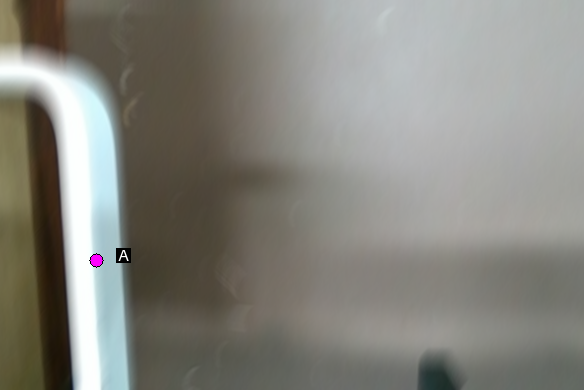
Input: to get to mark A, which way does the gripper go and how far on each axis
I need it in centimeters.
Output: left by 3.6cm / up by 5.0cm / back by 4.6cm
